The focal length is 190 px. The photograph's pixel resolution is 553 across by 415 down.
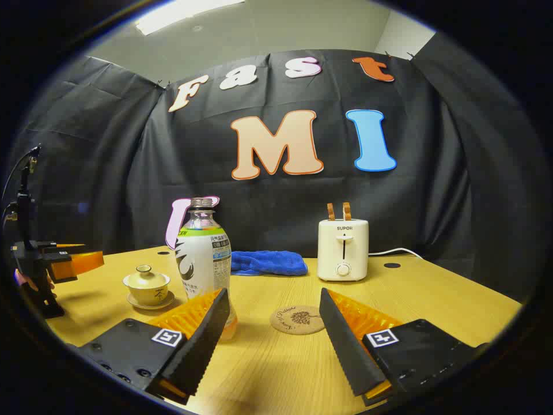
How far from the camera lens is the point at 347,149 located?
26.63 inches

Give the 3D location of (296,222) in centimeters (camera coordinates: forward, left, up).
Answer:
(75.0, -8.3, -7.0)

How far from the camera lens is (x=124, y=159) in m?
1.09

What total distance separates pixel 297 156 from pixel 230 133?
0.38 metres

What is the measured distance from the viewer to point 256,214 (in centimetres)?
79.8

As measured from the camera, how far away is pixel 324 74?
70.0cm

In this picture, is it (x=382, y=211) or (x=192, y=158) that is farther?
(x=192, y=158)

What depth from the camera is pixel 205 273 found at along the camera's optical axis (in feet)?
0.58

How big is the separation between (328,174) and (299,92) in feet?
1.63

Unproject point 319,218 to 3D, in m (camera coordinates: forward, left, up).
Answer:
(0.721, -0.172, -0.047)

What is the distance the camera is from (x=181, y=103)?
102.1 cm

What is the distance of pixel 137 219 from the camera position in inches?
43.03

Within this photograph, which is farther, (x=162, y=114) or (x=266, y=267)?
(x=162, y=114)

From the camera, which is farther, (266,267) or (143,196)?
(143,196)

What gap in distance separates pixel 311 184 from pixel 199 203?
22.89 inches

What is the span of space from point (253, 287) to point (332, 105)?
85.0 centimetres

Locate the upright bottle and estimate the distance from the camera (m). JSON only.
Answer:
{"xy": [204, 259], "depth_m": 0.176}

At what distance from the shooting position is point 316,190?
2.366 feet

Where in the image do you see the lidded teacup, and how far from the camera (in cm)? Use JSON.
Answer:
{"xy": [147, 286], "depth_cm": 25.0}
